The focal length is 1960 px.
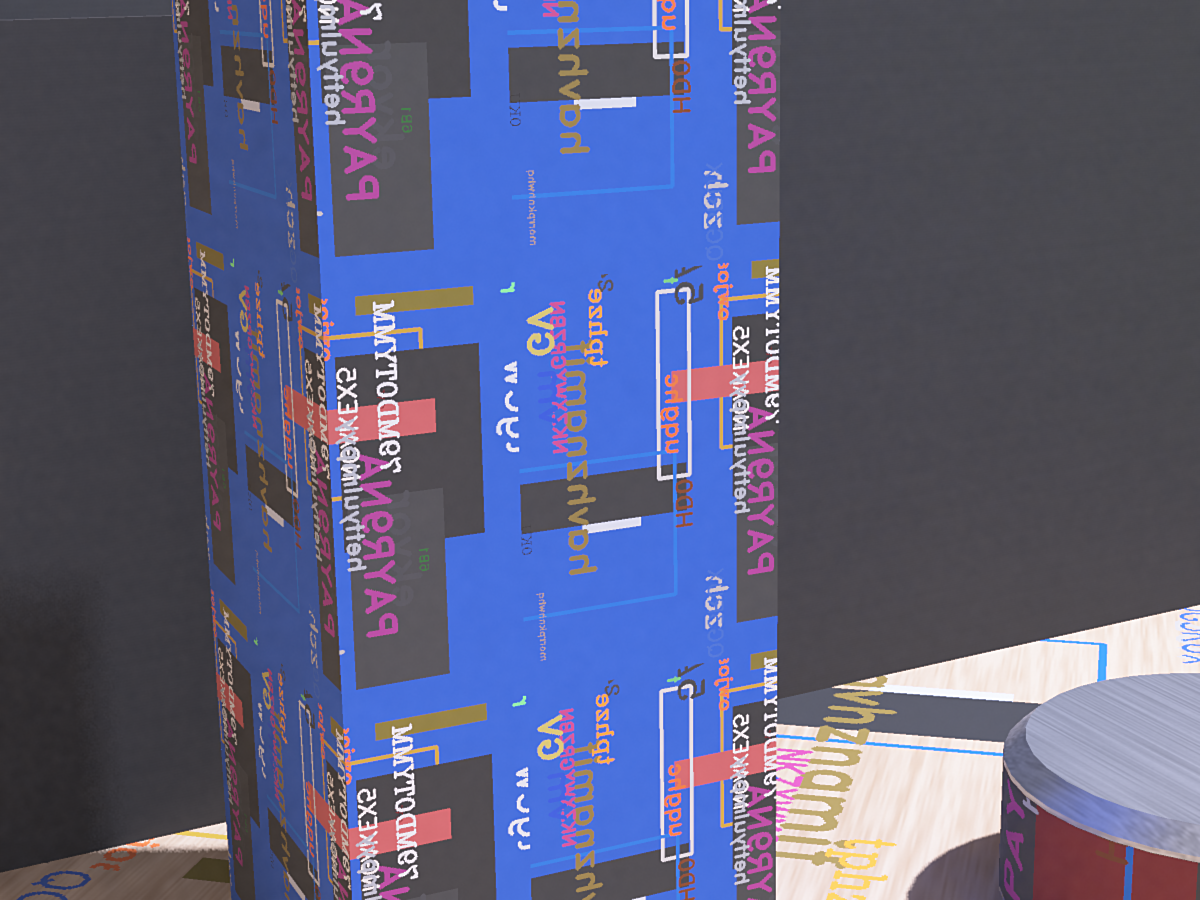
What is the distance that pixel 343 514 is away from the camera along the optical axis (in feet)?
0.940

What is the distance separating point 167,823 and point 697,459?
0.170 m

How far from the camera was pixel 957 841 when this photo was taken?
40.8 centimetres

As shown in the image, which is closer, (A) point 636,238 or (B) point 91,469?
(A) point 636,238

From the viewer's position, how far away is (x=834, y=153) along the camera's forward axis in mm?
464

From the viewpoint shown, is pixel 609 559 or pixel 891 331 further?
pixel 891 331

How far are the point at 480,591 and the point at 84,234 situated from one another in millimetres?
134

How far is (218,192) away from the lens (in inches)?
12.71

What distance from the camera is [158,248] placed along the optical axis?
391mm

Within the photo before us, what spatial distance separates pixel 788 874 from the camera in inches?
15.54

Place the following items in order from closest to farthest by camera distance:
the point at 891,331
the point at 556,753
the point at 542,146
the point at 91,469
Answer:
the point at 542,146 < the point at 556,753 < the point at 91,469 < the point at 891,331

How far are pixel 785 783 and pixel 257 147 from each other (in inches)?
8.15

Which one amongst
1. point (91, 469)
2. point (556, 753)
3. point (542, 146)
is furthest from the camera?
point (91, 469)

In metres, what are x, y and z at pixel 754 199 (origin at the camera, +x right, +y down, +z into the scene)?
(0.024, -0.039, 0.305)

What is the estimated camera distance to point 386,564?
291mm

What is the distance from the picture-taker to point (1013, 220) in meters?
0.494

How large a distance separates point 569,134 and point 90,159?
0.433ft

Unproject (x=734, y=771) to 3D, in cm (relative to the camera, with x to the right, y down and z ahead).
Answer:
(2.2, 5.3, 32.6)

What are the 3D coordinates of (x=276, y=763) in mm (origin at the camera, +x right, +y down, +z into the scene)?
(-55, 53, 333)

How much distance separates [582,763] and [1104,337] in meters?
0.257

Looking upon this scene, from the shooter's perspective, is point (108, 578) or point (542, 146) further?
point (108, 578)

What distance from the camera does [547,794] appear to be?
12.26 inches

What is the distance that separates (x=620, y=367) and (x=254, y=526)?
0.233ft
